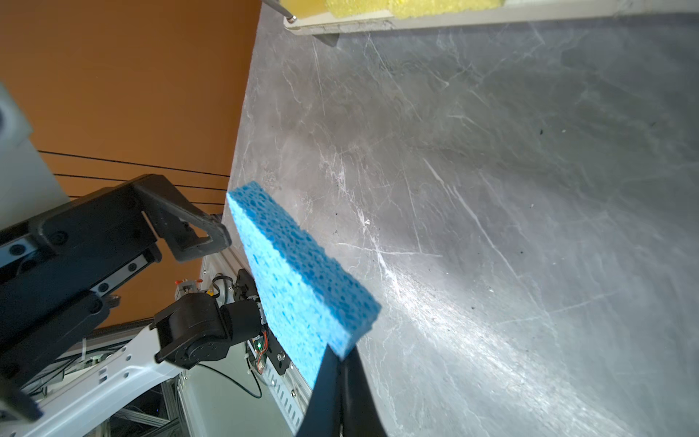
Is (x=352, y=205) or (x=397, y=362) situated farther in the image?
(x=352, y=205)

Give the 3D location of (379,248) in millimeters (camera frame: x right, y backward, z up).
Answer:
(43, -277, -39)

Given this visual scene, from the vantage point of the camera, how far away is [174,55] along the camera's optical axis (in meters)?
0.468

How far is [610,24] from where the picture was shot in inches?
6.26

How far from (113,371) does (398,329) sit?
0.356 meters

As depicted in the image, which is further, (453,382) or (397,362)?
(397,362)

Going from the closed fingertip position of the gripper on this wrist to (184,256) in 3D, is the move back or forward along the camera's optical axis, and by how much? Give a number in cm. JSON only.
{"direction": "forward", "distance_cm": 9.6}

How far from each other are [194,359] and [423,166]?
1.208ft

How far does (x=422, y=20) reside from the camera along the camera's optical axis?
182 millimetres

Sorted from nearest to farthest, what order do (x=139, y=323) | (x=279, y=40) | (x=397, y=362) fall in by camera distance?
(x=397, y=362)
(x=279, y=40)
(x=139, y=323)

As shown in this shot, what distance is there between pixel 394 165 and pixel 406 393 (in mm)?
222

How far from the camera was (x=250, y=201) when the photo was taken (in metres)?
0.099

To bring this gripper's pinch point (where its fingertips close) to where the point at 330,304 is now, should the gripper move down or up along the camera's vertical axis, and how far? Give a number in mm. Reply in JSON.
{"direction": "up", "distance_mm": 24}

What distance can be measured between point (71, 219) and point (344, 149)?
25.1 centimetres

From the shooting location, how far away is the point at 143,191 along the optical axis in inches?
6.71

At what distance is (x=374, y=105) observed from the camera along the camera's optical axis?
0.285 m

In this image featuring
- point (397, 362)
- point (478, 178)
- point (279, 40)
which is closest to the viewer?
point (478, 178)

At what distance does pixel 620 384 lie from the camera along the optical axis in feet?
0.501

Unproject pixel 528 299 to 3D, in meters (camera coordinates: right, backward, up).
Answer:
(0.141, -0.185, -0.062)

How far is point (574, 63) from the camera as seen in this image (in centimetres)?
17.0

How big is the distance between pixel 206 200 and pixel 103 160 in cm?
20.3

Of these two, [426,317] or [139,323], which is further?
[139,323]

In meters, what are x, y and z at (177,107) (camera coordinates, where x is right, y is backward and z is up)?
(-0.337, -0.503, 0.200)

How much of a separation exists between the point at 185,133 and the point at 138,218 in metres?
0.426

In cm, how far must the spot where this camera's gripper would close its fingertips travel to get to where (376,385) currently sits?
22.7

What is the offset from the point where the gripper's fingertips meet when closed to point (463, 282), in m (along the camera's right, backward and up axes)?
(0.109, -0.121, -0.008)

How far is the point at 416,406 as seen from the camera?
0.796 ft
